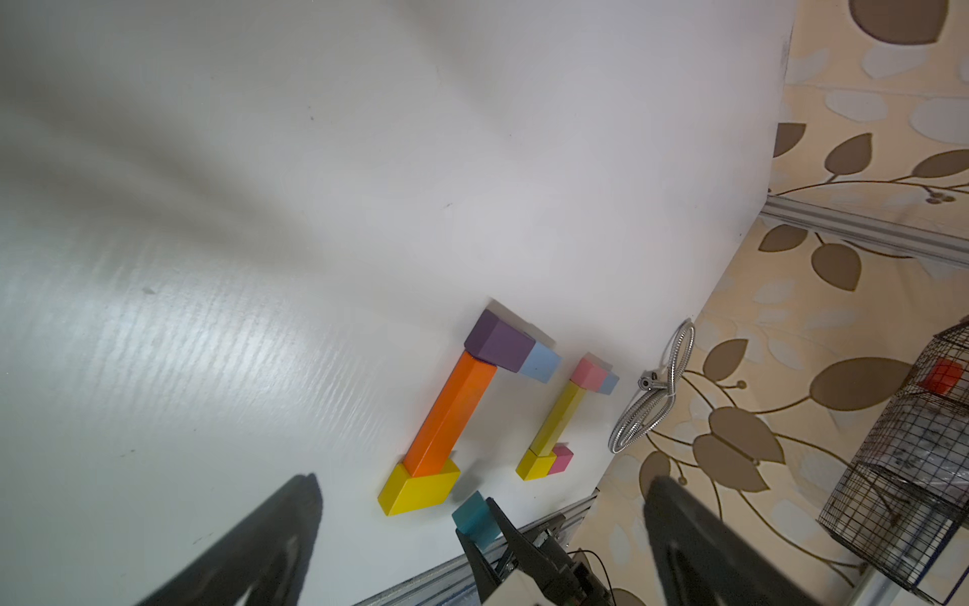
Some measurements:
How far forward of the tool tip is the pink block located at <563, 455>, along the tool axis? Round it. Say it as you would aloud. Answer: twenty-five centimetres
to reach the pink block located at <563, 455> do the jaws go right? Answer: yep
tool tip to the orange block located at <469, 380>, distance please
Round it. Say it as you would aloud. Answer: fourteen centimetres
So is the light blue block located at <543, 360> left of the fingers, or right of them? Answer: right
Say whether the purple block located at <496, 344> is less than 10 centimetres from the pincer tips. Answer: nope
